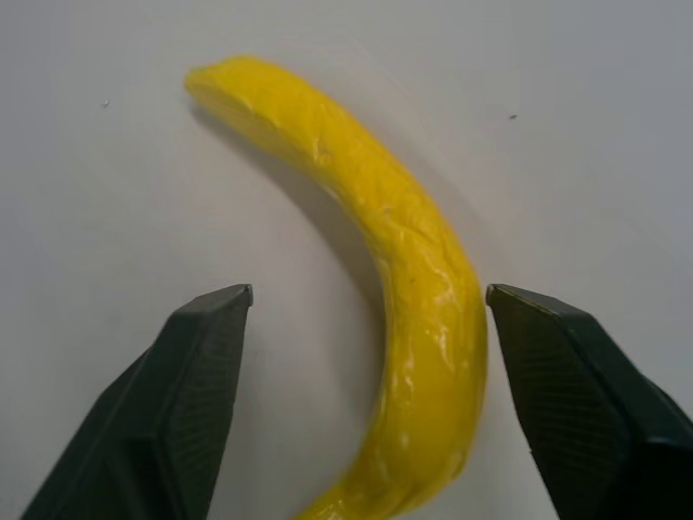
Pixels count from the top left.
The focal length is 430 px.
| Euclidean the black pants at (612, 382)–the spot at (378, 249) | no black pants in this image |
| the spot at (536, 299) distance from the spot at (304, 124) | 6.8 centimeters |
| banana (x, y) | (407, 281) |
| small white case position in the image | not in frame |
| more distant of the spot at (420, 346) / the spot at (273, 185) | the spot at (273, 185) |
